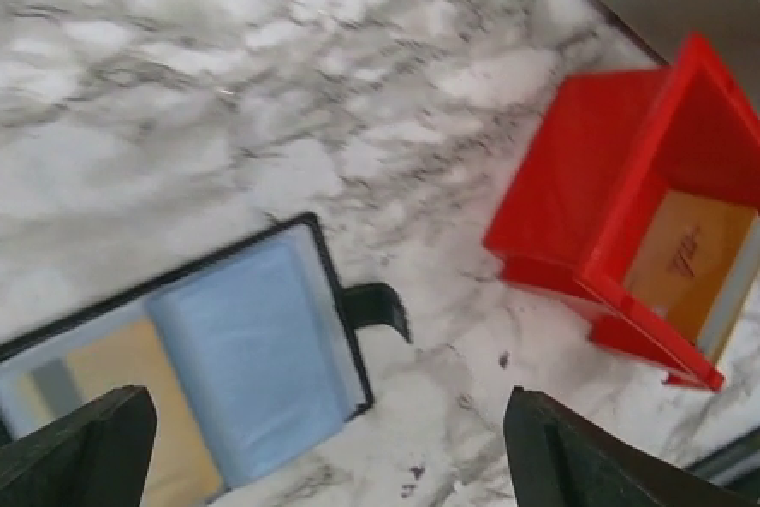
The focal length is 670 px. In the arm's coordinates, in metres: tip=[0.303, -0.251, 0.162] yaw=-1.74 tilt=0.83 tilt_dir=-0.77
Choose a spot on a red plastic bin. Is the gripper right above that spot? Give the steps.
Red plastic bin: pixel (623, 139)
Spot straight below the gripper: (157, 303)
Offset right in the picture ≈ 0.199 m
Offset up in the picture ≈ 0.064 m
Picture right, in the arm's axes = (cos(yaw), sin(yaw)) = (cos(-1.74), sin(-1.74)) = (-0.168, -0.986)
Picture up, in the arm's axes = (-sin(yaw), cos(yaw)) = (0.986, -0.168)
Move = offset right * picture right + offset up * picture up = 0.199 * (-0.168, -0.986) + 0.064 * (0.986, -0.168) = (0.030, -0.207) m
Target = tip + move = (0.303, -0.251) + (0.030, -0.207) = (0.333, -0.458) m
Distance to move = sqrt(0.030^2 + (-0.207)^2) = 0.209 m
Lined up (within 0.02 m)? 0.209 >= 0.02, so no
